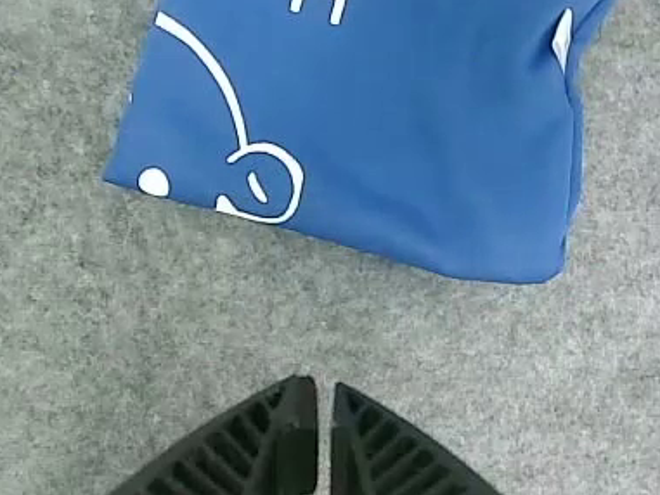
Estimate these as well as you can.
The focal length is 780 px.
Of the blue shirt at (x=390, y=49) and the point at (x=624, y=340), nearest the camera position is the blue shirt at (x=390, y=49).
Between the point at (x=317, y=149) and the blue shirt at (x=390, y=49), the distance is 40 mm.
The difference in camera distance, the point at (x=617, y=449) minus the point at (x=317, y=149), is 44 mm.
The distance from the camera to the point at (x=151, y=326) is 270 mm.
